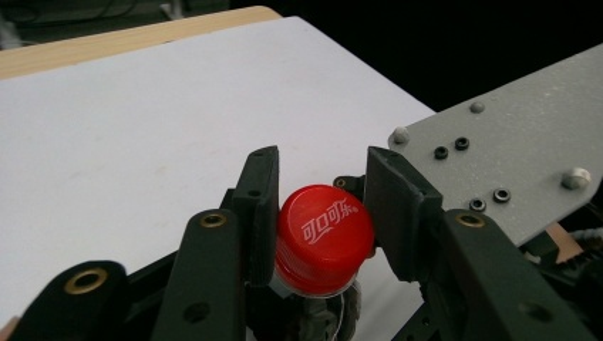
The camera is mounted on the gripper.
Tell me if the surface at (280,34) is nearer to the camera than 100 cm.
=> yes
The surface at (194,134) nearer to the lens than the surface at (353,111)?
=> yes
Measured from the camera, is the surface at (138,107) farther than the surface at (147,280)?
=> yes
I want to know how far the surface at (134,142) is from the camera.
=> 33.6 cm
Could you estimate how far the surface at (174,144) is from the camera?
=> 34.6 cm
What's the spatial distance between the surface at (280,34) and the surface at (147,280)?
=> 53.2 cm
